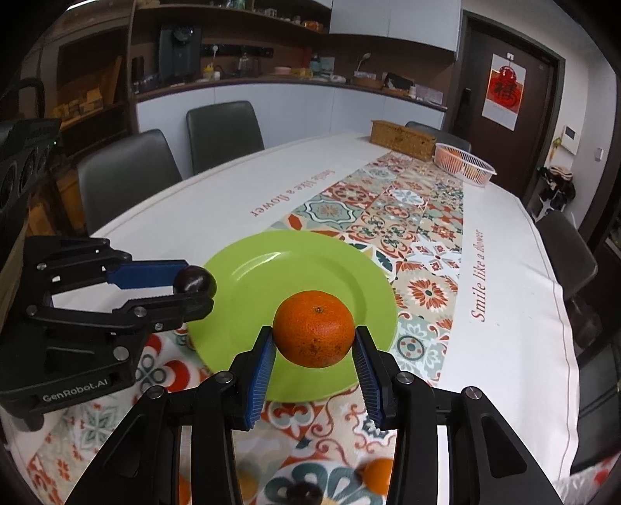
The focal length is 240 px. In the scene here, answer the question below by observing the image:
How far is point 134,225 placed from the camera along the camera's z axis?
346mm

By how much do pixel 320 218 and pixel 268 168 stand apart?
0.835 ft

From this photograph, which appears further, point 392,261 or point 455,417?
point 392,261

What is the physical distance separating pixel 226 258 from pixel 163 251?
118 millimetres

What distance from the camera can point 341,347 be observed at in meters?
0.107

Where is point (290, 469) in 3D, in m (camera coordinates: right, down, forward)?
(-0.019, 0.156, 0.136)

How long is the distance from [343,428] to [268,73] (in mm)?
1981

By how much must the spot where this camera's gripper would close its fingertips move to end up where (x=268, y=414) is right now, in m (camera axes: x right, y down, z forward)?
(-0.039, 0.085, 0.040)

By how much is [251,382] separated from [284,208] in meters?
0.357

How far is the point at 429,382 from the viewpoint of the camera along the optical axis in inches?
7.77

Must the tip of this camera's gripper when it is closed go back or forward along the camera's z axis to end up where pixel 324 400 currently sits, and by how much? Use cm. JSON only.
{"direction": "forward", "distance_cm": 5.4}

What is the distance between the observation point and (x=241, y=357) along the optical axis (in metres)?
0.092

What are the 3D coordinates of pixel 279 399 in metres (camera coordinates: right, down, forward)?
(-0.027, 0.101, 0.163)

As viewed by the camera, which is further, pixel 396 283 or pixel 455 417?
pixel 396 283

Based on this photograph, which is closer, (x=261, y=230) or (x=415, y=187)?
(x=261, y=230)

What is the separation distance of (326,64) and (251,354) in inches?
96.67

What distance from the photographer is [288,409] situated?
0.174 m

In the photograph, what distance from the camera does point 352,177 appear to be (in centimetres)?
53.8

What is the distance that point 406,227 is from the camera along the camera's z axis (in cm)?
39.5

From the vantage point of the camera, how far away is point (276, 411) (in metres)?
0.171

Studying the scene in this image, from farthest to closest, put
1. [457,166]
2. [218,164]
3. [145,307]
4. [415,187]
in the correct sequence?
[218,164], [457,166], [415,187], [145,307]

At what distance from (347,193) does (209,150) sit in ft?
2.405

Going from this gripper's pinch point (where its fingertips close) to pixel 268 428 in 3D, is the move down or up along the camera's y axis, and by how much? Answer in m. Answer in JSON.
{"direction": "down", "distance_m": 0.094}

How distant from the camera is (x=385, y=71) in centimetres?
145.1

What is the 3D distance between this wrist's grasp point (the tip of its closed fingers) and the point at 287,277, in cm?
15.2

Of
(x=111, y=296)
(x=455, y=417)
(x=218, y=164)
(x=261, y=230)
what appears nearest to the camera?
(x=455, y=417)

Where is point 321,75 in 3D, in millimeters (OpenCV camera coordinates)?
(62, -1715, 1640)
